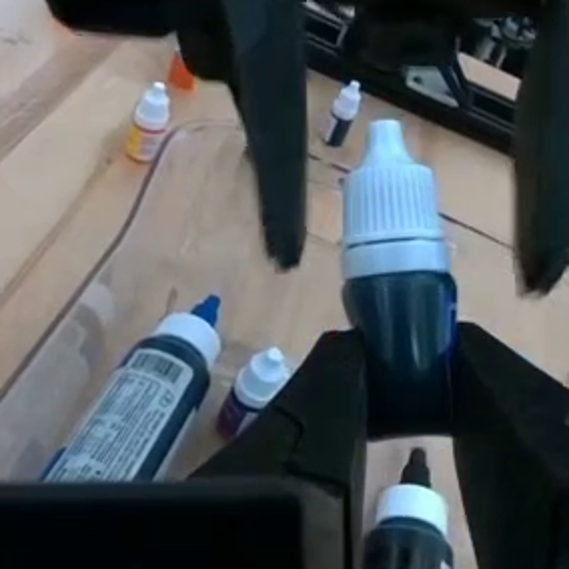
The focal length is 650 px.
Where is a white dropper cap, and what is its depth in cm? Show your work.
Location: (393, 235)
Edges: (344, 200), (432, 194)
Span in pixels = sqrt((432 - 344)^2 + (200 - 194)^2) = 88 px
Physical span ≈ 1.4 cm
Distance = focal length * physical span / span in pixels = 650 * 1.4 / 88 = 10.3 cm
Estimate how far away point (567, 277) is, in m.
0.45
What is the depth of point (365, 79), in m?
0.54
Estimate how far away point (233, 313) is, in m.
0.31
